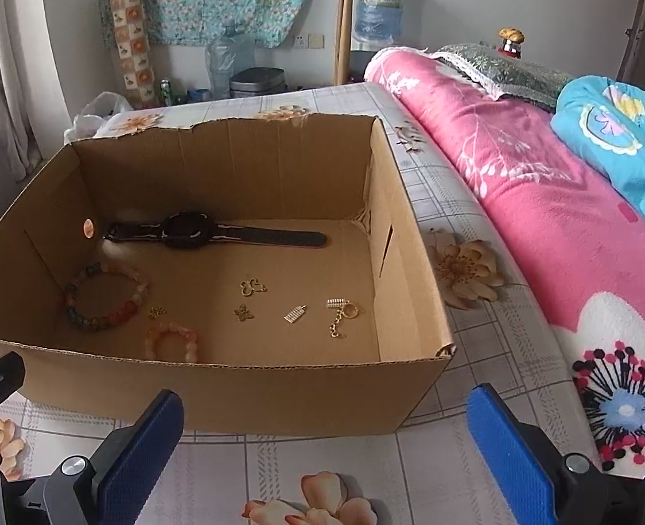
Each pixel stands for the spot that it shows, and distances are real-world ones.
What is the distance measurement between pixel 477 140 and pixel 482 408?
44.4cm

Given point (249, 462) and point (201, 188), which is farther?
point (201, 188)

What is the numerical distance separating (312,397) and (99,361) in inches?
3.74

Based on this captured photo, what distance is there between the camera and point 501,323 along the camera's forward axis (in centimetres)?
24.9

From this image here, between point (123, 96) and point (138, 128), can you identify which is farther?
point (123, 96)

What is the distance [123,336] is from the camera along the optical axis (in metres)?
0.251

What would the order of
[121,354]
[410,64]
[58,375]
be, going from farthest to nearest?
[410,64]
[121,354]
[58,375]

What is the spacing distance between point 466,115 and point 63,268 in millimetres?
569

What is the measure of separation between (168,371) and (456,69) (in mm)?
815

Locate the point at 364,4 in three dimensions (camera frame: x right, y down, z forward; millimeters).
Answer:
(209, -1328, 1446)

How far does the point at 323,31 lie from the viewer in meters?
1.700

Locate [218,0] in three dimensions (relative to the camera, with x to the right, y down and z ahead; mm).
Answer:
(-558, -1446, 1480)

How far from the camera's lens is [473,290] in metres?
0.275

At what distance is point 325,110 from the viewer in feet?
1.852

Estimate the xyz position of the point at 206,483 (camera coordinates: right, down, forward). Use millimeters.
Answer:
(-73, 137, 181)

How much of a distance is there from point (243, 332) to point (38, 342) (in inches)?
7.43

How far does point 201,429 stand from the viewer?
20.0 centimetres

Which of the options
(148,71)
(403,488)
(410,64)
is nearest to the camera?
(403,488)

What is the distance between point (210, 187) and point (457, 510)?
0.330 metres

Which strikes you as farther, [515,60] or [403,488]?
[515,60]

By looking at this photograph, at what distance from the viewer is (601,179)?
1.403 feet

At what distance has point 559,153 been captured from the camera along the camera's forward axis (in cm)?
47.2

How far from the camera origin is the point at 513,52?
0.849 m
